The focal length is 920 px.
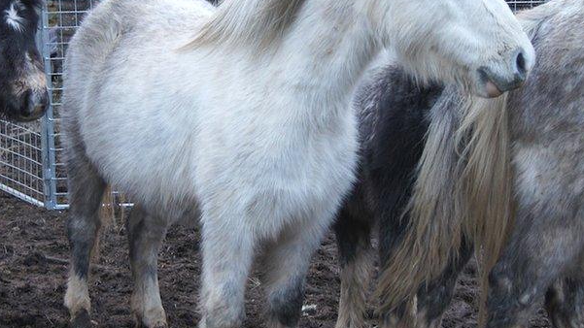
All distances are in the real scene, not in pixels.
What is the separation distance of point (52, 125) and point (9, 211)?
718mm

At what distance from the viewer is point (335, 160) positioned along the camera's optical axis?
142 inches

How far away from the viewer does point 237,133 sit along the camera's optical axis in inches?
138

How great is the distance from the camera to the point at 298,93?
3.50 meters

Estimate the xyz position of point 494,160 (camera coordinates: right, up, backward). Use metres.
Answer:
(0.82, 0.01, -3.83)

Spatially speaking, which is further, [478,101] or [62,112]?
[62,112]

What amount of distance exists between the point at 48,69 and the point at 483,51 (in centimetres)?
412

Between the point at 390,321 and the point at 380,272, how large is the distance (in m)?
0.23

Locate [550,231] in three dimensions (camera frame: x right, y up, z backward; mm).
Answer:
(1003, -262, -3670)

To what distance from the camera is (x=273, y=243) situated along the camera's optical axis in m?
3.73

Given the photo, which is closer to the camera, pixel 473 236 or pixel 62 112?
pixel 473 236

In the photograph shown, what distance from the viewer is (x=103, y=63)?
177 inches

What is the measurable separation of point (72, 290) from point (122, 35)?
1.36 m

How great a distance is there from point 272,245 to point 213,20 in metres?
0.97

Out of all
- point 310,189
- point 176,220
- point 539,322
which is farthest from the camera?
point 539,322

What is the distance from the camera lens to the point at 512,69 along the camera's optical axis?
3.17 metres

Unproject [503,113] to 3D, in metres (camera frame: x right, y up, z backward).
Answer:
(0.86, 0.21, -3.79)

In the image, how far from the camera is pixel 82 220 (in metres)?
4.77

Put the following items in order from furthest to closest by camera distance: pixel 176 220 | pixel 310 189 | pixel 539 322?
pixel 539 322, pixel 176 220, pixel 310 189

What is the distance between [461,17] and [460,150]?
82 centimetres

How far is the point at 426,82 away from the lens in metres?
3.55

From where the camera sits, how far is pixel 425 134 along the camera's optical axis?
13.3 ft
